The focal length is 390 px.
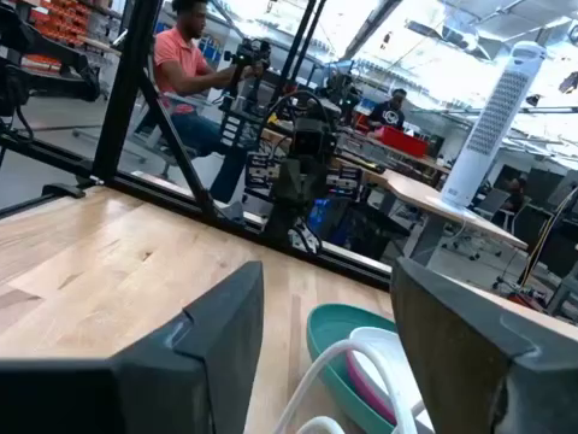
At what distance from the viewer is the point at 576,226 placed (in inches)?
135.05

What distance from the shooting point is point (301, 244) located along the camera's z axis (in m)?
0.818

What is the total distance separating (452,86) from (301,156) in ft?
16.957

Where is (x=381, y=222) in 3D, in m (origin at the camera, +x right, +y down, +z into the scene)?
(0.678, 0.040, 2.888)

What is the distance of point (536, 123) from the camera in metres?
5.103

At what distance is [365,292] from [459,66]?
513.6cm

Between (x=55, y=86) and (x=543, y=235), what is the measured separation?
12.656 feet

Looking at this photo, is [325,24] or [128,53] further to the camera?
[325,24]

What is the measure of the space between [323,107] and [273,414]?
0.459m

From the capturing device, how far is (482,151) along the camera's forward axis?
2235mm

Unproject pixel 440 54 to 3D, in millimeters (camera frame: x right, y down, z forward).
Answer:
(1929, -2067, 4980)

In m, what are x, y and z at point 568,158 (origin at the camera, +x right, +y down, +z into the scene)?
(3.443, -0.717, 4.787)

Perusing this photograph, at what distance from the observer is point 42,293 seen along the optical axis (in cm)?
41.1

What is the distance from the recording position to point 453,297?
79 mm

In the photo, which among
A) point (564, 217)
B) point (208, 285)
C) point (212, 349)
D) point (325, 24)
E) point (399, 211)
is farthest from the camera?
point (325, 24)

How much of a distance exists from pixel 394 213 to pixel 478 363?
3.159 m

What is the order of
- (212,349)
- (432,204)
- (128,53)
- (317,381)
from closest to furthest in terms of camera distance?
(212,349) → (317,381) → (128,53) → (432,204)

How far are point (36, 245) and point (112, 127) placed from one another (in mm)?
325

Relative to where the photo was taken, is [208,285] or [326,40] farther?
[326,40]

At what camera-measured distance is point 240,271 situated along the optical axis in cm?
9.6

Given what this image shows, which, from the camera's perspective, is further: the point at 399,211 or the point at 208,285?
the point at 399,211

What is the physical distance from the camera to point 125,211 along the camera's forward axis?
0.685 metres

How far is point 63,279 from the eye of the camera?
445 millimetres
